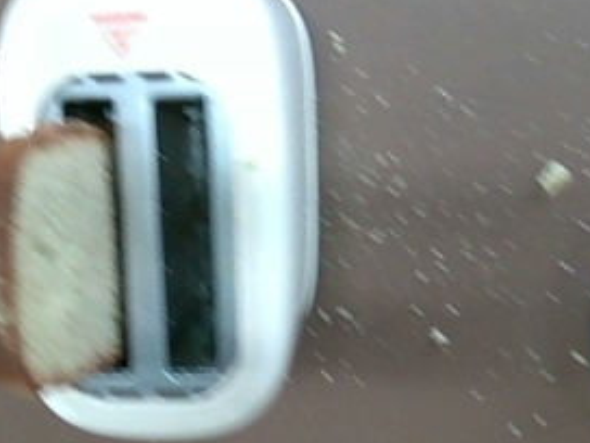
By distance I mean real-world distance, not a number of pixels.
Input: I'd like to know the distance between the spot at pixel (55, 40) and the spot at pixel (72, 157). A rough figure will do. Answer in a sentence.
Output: It comes to 0.06 metres.
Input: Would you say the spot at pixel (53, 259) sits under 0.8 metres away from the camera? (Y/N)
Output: Y
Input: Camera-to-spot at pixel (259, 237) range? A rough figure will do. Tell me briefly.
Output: Roughly 0.37 metres.
